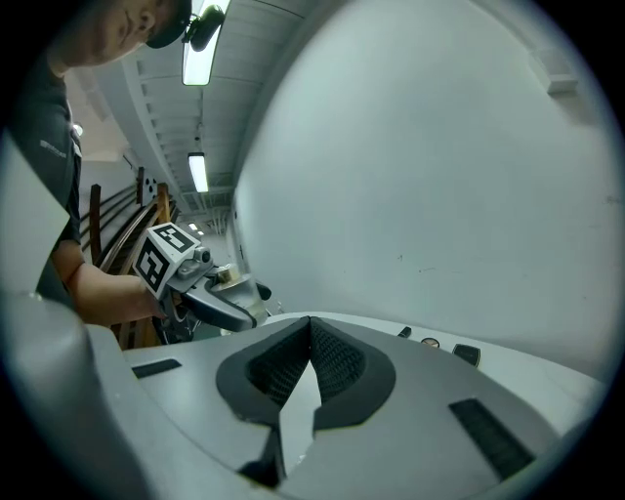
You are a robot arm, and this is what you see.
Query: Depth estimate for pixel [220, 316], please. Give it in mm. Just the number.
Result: 148
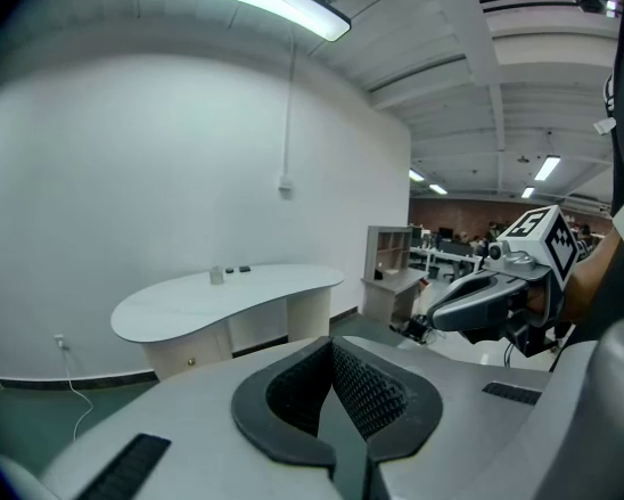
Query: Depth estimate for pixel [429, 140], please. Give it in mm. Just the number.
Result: 2277
